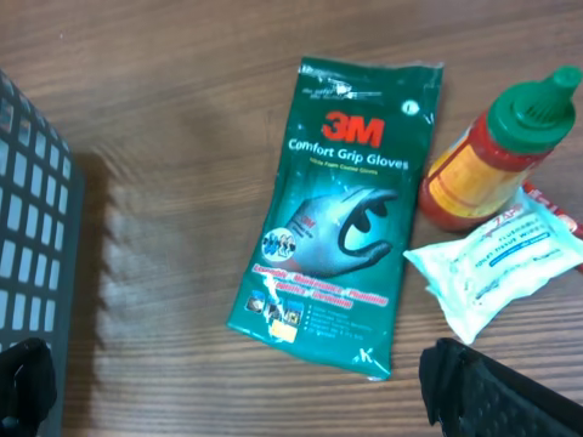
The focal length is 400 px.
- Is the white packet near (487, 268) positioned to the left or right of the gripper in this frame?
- Right
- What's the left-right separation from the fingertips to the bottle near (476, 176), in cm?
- Right by 15.5cm
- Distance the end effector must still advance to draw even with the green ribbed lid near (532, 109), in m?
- Approx. 0.144m
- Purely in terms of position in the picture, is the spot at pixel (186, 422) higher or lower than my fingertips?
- Lower
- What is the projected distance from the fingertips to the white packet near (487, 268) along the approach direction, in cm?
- Approx. 18.6cm
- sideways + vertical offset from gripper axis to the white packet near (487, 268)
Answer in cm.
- Right by 18.9cm, down by 9.6cm
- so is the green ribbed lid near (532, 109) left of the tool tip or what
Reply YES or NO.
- NO
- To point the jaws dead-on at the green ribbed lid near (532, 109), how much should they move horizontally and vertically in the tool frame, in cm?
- Right by 15.6cm, up by 3.3cm
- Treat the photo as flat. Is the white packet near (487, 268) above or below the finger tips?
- Above
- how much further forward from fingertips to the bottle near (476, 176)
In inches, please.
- Approx. 7.0in
